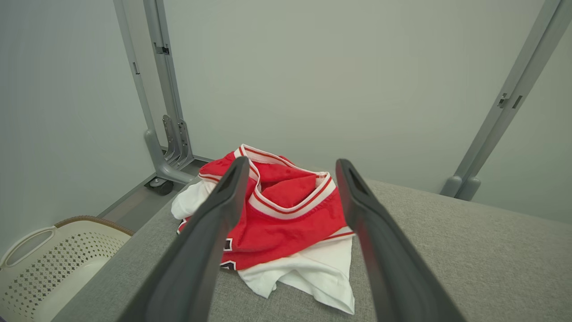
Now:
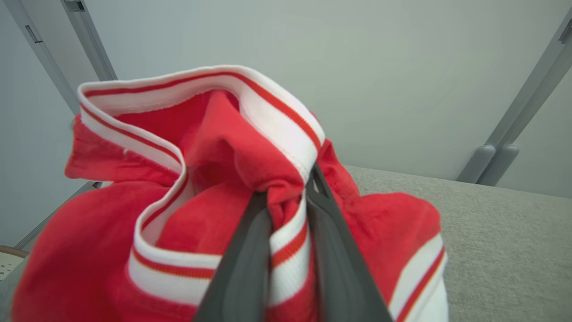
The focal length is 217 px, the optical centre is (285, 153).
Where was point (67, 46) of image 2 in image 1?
[153, 77]
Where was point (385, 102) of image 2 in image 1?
[376, 138]
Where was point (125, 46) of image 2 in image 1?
[193, 82]
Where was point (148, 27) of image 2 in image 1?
[214, 72]
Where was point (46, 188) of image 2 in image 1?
[121, 177]
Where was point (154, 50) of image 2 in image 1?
[215, 87]
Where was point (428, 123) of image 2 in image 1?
[408, 156]
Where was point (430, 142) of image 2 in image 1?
[410, 170]
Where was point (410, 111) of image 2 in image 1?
[394, 145]
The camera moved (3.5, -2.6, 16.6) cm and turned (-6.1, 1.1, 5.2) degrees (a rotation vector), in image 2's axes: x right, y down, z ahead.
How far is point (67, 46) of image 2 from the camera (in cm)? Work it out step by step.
In image 1: (153, 77)
Lens distortion: too large to triangulate
Estimated depth ≈ 42.2 cm
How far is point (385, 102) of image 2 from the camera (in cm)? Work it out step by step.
In image 1: (376, 138)
Lens distortion: small
With the camera's turn undone = (376, 138) rotated by (6.1, -1.1, -5.2) degrees = (370, 107)
Shift in x = 370 - 385 = -15 px
Pixels from centre = 370 - 285 = 85 px
Depth = (focal length × move right - pixels from centre × move ahead) / shift = (217 × 3.5 - 85 × 16.6) / (-15) = (759.5 - 1411) / (-15) = -651.5 / (-15) = 43.4 cm
